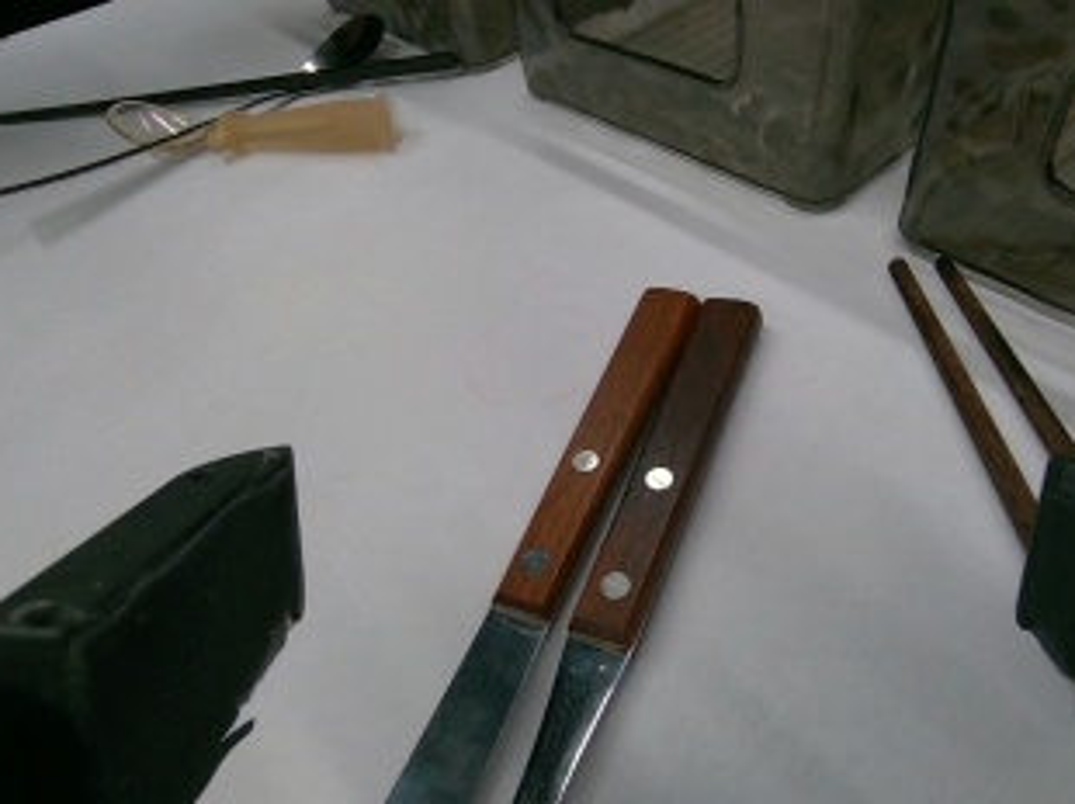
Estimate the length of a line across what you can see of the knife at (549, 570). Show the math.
Physical span: about 1.3 cm
Endpoints: (515, 553), (570, 581)
Apparent span = sqrt((570 - 515)^2 + (581 - 553)^2) = 62 px
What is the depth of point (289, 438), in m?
0.200
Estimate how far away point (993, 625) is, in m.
0.140
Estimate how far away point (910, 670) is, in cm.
13.7
